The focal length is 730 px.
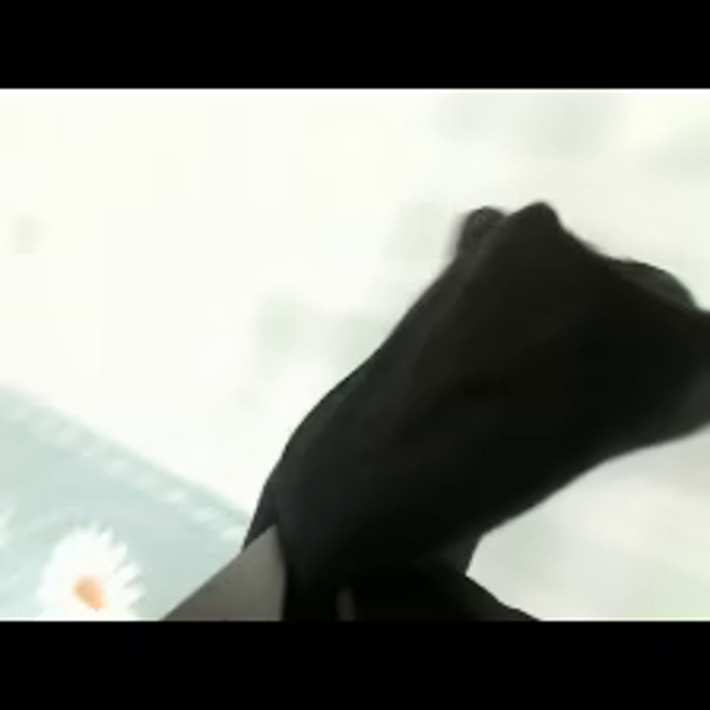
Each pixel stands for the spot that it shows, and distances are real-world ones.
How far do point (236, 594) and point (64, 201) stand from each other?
606 mm

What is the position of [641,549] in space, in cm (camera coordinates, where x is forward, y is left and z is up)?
(39.2, -18.0, -8.4)

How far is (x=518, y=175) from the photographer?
0.43m

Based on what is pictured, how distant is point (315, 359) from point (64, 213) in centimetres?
31.0

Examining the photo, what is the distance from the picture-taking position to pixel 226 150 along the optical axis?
562 mm

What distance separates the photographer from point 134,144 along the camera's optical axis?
2.029 ft

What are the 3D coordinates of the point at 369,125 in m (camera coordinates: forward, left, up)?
(0.492, -0.041, 0.182)

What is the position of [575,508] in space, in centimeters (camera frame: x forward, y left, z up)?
(41.1, -15.1, -6.5)

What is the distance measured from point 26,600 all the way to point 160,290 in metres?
0.32

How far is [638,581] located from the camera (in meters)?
0.39

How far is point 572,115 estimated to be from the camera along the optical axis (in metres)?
0.41

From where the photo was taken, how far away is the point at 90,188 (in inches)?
25.51

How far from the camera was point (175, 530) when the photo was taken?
0.58 meters

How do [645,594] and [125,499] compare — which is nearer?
[645,594]

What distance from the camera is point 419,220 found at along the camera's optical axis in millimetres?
469

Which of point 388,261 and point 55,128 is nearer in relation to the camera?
point 388,261

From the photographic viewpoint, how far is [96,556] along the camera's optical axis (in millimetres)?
625

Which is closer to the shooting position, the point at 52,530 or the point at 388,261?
the point at 388,261

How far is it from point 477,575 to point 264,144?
34.1 centimetres

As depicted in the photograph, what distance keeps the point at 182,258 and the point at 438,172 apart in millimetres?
223

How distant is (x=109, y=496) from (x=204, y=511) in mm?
107
